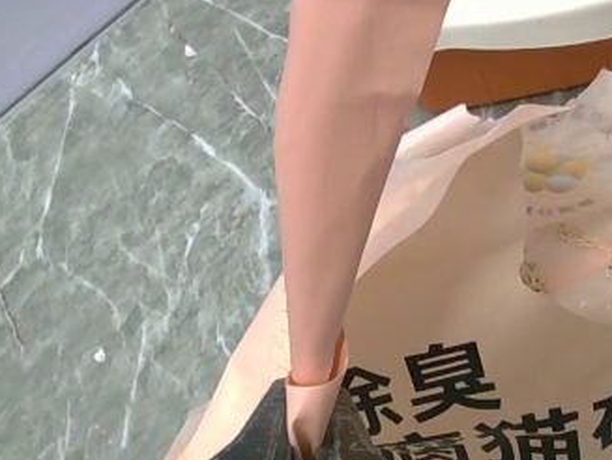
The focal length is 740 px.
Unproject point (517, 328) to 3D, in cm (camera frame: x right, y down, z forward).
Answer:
(5.1, 2.3, 17.1)

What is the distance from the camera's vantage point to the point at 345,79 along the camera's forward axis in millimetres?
93

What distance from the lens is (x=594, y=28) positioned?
1.074 feet

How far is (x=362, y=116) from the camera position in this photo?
0.313 feet

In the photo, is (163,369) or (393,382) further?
(163,369)

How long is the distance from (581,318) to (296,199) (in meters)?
0.099

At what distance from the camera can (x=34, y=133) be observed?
0.621 metres

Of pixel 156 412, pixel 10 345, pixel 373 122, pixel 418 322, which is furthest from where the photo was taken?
pixel 10 345

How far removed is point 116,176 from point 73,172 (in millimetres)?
43

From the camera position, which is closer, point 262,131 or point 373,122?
point 373,122

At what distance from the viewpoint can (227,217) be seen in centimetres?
49.1

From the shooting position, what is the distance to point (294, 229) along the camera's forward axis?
0.103 metres

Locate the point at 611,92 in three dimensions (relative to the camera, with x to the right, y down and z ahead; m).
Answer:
(0.086, -0.039, 0.206)

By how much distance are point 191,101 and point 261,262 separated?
0.163m

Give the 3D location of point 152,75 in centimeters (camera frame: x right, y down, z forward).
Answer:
(-11.9, -11.9, 59.6)

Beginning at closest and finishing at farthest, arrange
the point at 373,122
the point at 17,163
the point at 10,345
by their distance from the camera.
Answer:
1. the point at 373,122
2. the point at 10,345
3. the point at 17,163

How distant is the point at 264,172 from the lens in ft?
1.635

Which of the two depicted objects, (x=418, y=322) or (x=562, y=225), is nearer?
(x=418, y=322)

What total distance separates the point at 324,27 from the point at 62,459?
16.47 inches

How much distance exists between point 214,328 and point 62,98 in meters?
0.284

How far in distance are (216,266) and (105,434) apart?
12.4cm

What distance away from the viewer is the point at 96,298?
501 millimetres

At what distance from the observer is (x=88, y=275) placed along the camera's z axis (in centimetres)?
51.5
